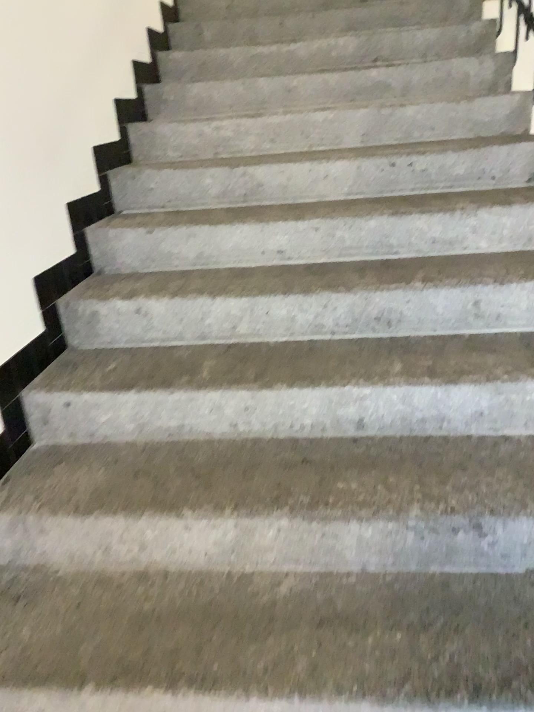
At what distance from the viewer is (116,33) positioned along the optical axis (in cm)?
235

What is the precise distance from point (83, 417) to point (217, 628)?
0.67 meters

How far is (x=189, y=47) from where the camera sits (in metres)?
2.97

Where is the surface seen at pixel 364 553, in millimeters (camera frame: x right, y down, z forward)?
(214, 445, 1282)

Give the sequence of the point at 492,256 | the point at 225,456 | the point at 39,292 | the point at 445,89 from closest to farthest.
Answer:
the point at 225,456 < the point at 39,292 < the point at 492,256 < the point at 445,89

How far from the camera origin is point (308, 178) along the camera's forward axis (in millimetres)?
2164

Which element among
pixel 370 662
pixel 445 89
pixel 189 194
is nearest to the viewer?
pixel 370 662

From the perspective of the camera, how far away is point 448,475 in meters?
1.30

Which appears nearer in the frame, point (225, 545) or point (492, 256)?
point (225, 545)

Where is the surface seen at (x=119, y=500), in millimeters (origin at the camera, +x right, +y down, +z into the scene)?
(-325, 339, 1314)

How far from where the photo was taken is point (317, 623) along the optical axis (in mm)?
1146

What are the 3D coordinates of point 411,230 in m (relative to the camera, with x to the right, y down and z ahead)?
(0.47, -0.38, 1.90)

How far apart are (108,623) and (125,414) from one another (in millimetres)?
526

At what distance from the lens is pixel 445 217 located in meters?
1.90

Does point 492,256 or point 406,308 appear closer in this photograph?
point 406,308

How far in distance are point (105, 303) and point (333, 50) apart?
1.86m

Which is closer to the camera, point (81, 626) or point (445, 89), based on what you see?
point (81, 626)

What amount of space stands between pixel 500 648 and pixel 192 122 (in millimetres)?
2172

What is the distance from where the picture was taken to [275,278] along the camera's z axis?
70.5 inches

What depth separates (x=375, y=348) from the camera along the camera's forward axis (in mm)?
1591

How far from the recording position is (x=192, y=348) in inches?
66.5

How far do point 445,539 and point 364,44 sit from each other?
2.44 m

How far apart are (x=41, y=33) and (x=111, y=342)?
913 millimetres
